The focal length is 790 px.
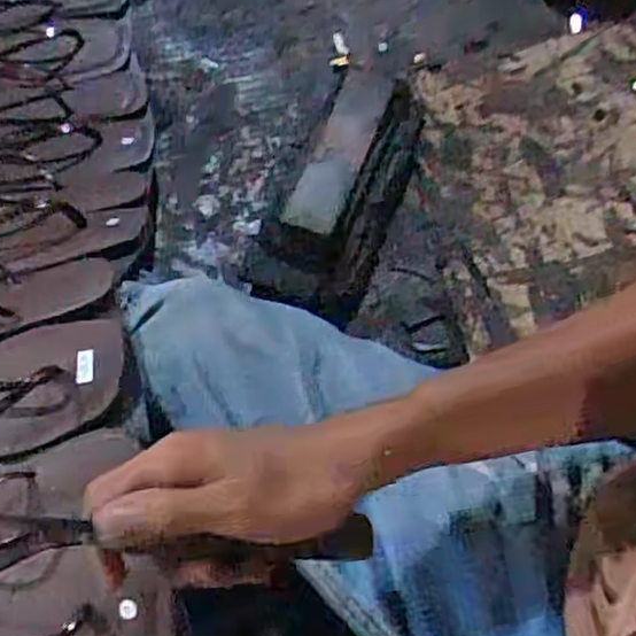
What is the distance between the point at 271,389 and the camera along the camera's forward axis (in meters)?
0.563

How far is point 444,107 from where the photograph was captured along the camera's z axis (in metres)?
0.913

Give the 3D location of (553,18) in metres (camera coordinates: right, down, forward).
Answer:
(0.264, -0.346, 0.994)

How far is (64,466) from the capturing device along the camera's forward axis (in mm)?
528

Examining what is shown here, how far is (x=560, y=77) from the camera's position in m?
0.951

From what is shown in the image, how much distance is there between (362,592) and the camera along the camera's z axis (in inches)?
19.52

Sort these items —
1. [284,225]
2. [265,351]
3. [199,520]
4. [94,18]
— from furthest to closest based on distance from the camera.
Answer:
[94,18] → [284,225] → [265,351] → [199,520]

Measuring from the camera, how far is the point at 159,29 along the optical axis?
0.937 meters

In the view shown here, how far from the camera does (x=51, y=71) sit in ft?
2.828

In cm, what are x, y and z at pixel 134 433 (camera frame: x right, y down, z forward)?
(-12.9, 8.1, 54.3)

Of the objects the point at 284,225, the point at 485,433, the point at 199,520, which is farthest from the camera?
the point at 284,225

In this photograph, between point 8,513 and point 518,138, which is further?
point 518,138

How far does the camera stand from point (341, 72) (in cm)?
92.2

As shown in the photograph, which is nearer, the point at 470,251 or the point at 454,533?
the point at 454,533

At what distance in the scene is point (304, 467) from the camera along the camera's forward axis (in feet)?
1.260

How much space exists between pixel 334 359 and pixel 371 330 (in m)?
0.219

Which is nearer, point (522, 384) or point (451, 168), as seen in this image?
point (522, 384)

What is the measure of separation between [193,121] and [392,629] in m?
0.619

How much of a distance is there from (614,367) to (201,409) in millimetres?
262

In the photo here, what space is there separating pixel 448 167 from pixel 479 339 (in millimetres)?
195

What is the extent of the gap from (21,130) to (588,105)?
2.012 ft

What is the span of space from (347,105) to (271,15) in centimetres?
23.6

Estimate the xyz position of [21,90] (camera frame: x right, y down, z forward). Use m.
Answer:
(-0.327, -0.253, 0.836)
